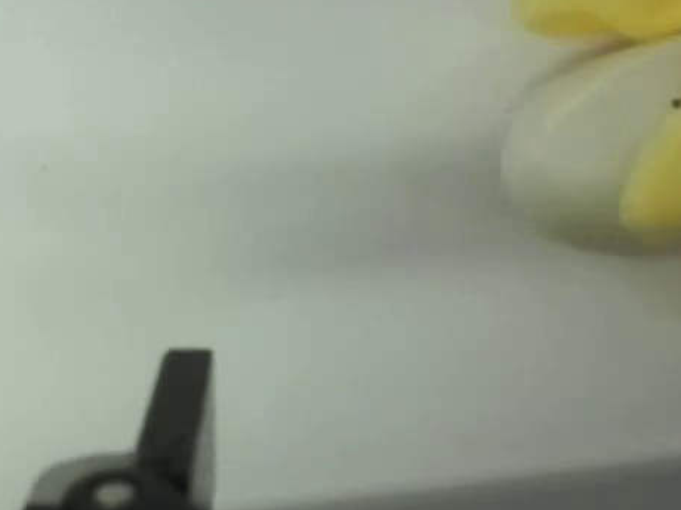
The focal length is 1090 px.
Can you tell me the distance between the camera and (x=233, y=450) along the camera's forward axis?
28.7 centimetres

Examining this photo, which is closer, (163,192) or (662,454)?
(163,192)

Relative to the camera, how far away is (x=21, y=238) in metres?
0.253

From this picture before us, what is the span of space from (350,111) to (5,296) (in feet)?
0.309

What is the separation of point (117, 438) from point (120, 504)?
17.4 centimetres

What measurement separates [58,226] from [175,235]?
0.027 metres

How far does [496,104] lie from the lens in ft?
0.825

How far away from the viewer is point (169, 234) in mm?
257

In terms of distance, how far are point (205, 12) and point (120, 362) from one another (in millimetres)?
92

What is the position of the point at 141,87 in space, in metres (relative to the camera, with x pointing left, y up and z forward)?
(0.045, 0.037, 0.240)

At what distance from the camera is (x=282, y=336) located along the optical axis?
0.273m

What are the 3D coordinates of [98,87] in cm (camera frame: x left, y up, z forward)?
(5.4, 3.7, 23.9)

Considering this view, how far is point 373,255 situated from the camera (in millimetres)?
265

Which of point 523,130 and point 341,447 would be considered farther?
point 341,447

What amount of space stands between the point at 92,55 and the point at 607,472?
0.584ft

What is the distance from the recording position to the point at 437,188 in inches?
10.22

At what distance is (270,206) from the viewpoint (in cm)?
25.7

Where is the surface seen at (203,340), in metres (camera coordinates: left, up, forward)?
(0.034, -0.022, 0.271)

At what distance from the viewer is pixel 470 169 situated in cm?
25.8

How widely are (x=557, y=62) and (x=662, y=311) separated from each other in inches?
2.93

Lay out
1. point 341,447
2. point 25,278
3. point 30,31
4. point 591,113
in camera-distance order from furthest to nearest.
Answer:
1. point 341,447
2. point 25,278
3. point 30,31
4. point 591,113

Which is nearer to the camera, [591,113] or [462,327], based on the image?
[591,113]

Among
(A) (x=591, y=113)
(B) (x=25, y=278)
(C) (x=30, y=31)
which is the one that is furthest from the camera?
(B) (x=25, y=278)
